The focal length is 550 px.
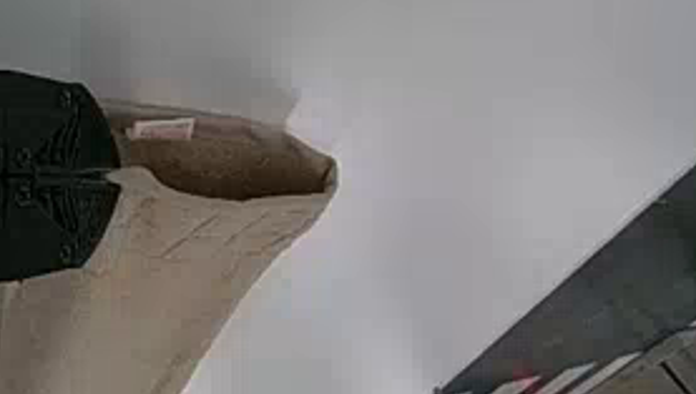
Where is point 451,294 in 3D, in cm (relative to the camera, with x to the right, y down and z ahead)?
(9.9, 9.5, 54.5)

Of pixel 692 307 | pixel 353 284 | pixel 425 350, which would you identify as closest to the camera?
pixel 353 284

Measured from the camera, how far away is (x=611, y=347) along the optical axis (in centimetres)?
476.8

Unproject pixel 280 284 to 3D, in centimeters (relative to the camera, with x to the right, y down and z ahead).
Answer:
(-5.0, 6.4, 39.8)

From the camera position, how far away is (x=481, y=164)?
391 millimetres

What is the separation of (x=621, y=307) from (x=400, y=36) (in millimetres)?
4284

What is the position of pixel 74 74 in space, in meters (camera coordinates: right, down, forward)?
(-0.111, -0.050, 0.210)

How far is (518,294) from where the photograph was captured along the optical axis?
2.053 ft

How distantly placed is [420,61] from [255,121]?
3.71 inches

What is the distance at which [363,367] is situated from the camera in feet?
1.96

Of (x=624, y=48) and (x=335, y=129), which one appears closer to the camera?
(x=335, y=129)

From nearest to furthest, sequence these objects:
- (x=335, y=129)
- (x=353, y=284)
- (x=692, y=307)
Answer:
(x=335, y=129) < (x=353, y=284) < (x=692, y=307)

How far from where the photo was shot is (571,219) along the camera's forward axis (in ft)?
1.73

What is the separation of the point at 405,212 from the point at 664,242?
338.7 cm

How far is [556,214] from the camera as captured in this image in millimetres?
507

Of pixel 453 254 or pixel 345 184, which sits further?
pixel 453 254

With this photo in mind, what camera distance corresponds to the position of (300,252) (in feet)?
1.24

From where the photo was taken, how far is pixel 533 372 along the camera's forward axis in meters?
4.44

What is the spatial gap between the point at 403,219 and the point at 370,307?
12.2 cm

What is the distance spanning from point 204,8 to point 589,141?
0.33m

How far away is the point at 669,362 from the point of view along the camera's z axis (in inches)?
238.67

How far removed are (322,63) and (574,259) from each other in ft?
1.49

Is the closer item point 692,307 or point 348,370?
point 348,370
